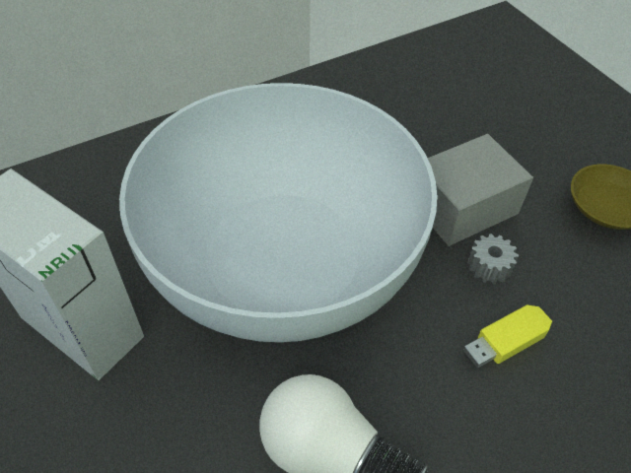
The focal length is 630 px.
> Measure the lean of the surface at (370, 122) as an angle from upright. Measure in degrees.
4°.
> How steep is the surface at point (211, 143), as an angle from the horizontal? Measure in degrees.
67°.
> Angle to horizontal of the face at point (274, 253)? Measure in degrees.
0°.
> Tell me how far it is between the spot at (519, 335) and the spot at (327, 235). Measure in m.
0.121 m.
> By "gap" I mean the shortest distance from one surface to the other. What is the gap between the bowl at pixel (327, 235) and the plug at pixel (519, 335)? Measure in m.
0.048 m.
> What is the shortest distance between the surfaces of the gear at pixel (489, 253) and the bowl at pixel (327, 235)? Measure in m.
0.039 m.
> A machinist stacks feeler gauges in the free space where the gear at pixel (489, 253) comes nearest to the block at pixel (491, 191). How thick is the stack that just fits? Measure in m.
0.010 m.
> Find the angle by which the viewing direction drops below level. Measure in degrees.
52°.
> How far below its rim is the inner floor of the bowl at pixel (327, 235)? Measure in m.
0.058 m.
